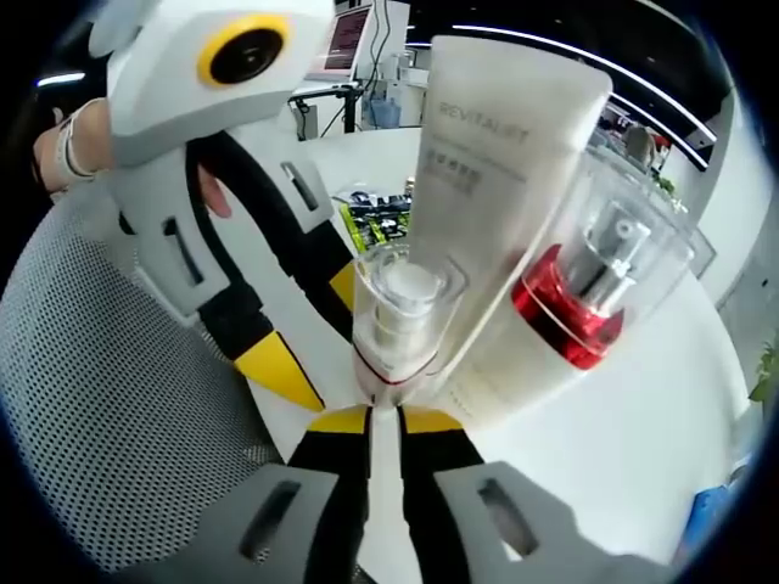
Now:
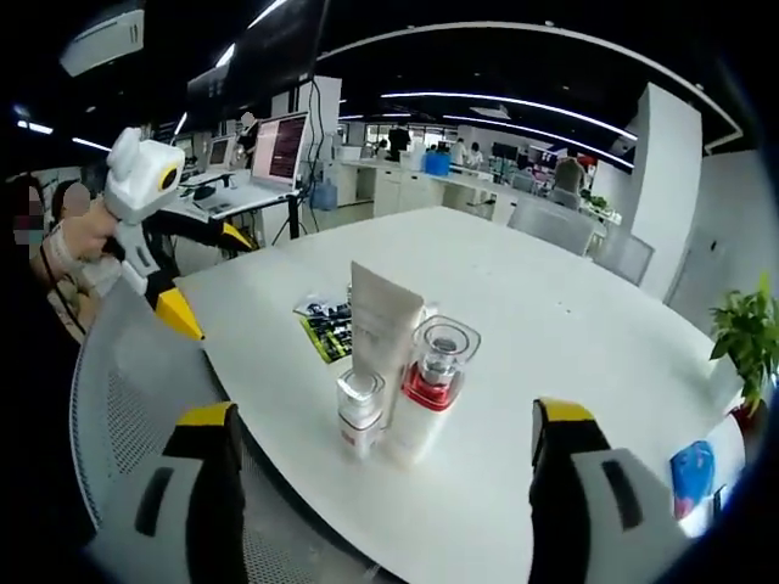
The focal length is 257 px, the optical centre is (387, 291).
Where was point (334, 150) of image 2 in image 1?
[399, 71]
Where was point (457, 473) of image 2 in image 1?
[516, 460]
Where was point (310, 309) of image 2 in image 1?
[354, 197]
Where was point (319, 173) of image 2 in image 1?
[382, 92]
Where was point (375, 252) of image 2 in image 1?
hidden
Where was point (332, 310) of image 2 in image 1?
[383, 201]
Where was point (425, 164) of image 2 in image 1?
hidden
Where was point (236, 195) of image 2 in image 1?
hidden
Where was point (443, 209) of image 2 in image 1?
hidden
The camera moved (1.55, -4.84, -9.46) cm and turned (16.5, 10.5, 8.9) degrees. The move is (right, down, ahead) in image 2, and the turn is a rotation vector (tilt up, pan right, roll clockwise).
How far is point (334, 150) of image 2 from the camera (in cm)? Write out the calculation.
Match in image 1: (399, 71)
Lens distortion: too large to triangulate
Depth ≈ 336.0 cm
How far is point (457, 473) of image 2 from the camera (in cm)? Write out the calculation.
Match in image 1: (516, 460)
Lens distortion: too large to triangulate
Depth ≈ 20.5 cm
